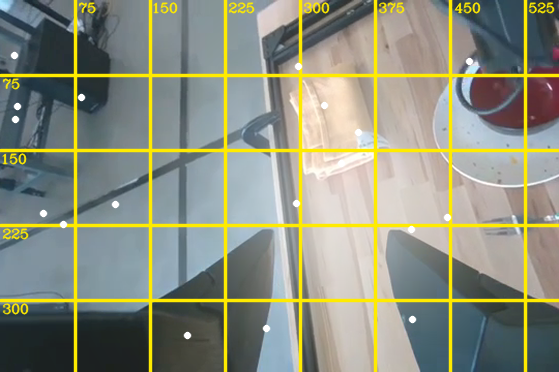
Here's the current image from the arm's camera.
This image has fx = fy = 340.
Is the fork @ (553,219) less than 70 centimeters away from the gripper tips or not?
Yes
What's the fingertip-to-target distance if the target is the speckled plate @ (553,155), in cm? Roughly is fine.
44
